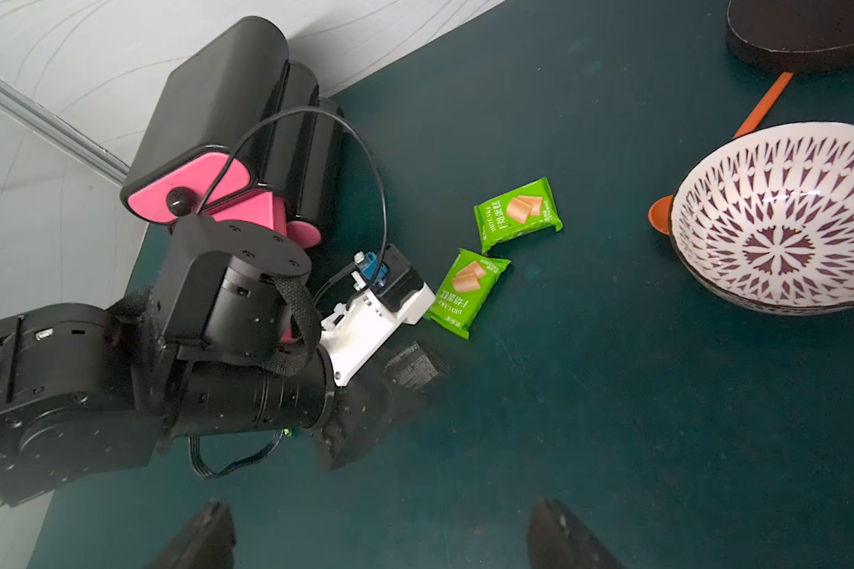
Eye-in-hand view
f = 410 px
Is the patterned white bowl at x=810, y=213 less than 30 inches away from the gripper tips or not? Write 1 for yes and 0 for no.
1
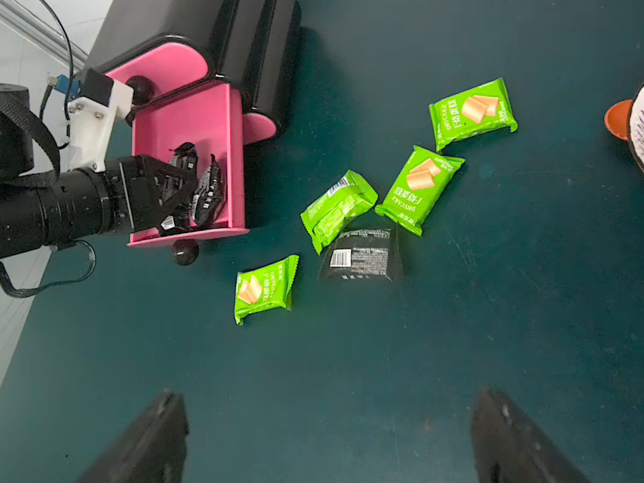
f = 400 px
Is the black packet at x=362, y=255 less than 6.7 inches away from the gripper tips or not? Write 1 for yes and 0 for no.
0
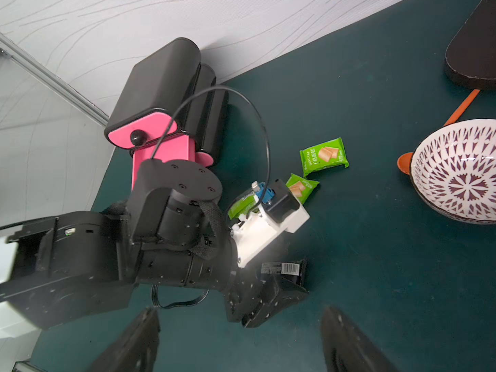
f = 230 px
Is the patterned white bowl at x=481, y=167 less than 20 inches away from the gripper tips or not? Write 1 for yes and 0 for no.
1
